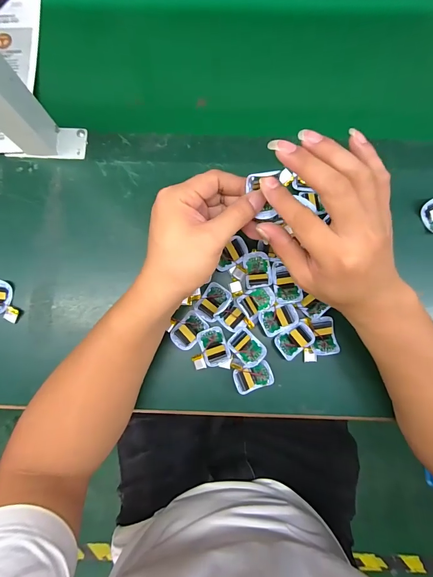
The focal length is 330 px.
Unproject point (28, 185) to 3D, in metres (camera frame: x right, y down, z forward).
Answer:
(-0.230, -0.126, 0.401)

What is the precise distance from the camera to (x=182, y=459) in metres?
0.48

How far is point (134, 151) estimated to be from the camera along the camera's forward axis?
404mm

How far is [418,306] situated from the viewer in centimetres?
30.3

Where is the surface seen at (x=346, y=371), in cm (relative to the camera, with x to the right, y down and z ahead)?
(15.3, 9.8, 38.2)

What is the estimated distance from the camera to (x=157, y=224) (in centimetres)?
27.5

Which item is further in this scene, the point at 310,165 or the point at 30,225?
the point at 30,225

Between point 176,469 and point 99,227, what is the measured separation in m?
0.36

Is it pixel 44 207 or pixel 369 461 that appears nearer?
pixel 44 207

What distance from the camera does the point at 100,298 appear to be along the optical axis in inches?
15.16

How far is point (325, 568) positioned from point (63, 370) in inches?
11.79

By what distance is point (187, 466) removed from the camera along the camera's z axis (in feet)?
1.58

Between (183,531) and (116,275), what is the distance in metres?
0.30

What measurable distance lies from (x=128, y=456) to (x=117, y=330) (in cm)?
32.1

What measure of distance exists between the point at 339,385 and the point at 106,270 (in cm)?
30.6

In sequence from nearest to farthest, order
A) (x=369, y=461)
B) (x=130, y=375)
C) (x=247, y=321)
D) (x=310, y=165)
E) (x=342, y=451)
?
(x=310, y=165) < (x=130, y=375) < (x=247, y=321) < (x=342, y=451) < (x=369, y=461)

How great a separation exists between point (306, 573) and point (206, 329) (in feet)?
0.78

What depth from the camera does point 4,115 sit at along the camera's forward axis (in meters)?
0.32

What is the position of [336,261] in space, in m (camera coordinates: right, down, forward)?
(0.093, -0.021, 0.252)

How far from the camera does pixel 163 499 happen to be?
46.8cm

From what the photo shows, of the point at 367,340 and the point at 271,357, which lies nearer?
the point at 367,340

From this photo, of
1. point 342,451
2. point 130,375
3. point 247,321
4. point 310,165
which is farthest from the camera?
point 342,451

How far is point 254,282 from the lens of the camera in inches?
14.54
